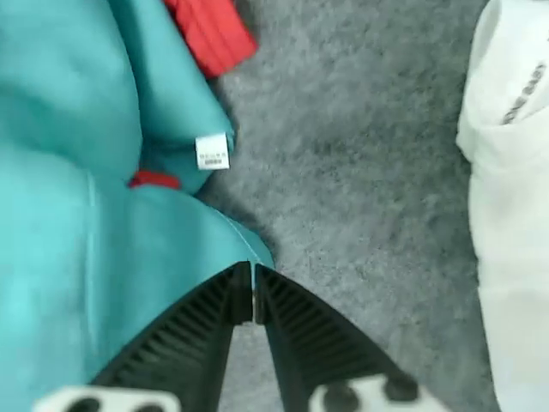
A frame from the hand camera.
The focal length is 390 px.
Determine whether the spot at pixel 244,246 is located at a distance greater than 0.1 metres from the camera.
Yes
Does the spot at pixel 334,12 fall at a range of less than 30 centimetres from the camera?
Yes
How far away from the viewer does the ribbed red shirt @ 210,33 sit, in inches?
6.3 inches
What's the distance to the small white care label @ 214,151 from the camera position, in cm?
16.9 centimetres
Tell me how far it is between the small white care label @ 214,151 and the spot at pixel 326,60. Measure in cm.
6.6 centimetres
